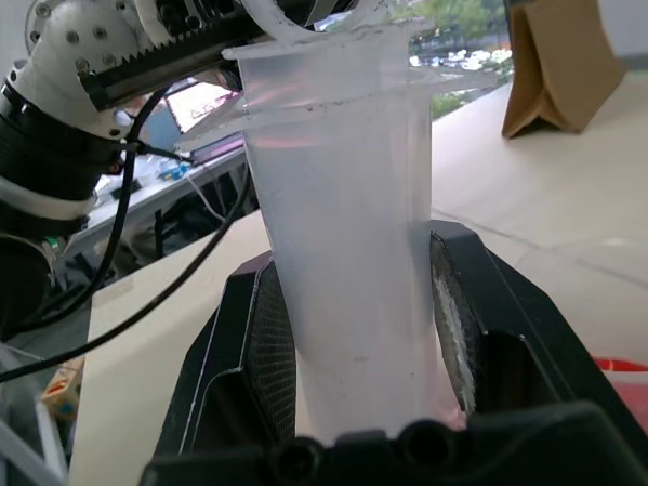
How far is point (x=259, y=18) from me, looking through this camera in mm? -> 72 mm
Nearer to camera: point (x=586, y=11), or point (x=119, y=150)? -> point (x=119, y=150)
For this image, determine the depth of point (x=190, y=60). Give it in mm. -> 113 mm
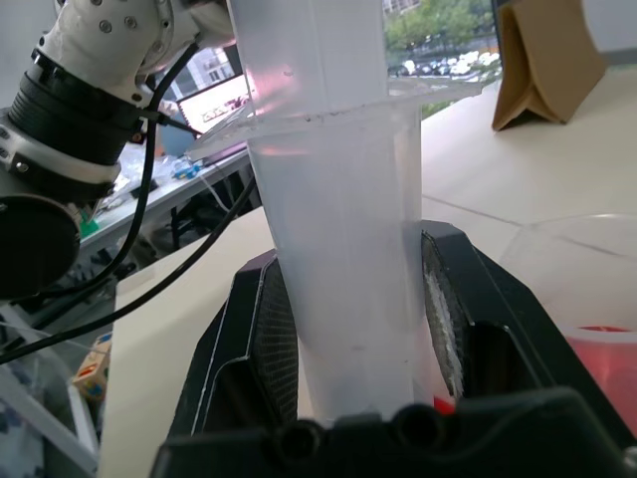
How far is the barrel at (x=343, y=250) from me, looking through this camera in mm? -> 81 mm
Nearer to camera: point (x=418, y=243), or point (x=558, y=103)? -> point (x=418, y=243)
For this image, determine the depth of point (x=367, y=56). Give it in mm. -> 74 mm
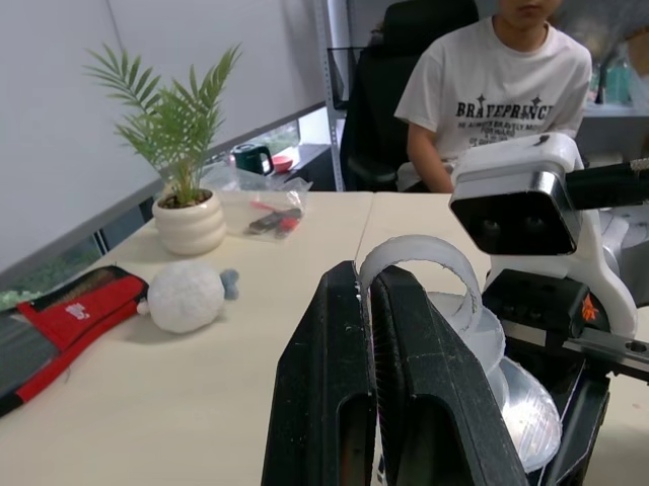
How far is the person at (x=497, y=91) from me, looking through this camera in mm? -> 1055 mm
Nearer to camera: point (x=179, y=164), or point (x=459, y=140)? -> point (x=179, y=164)
For this image, determine the depth of point (x=115, y=68). Give it in mm. -> 488 mm
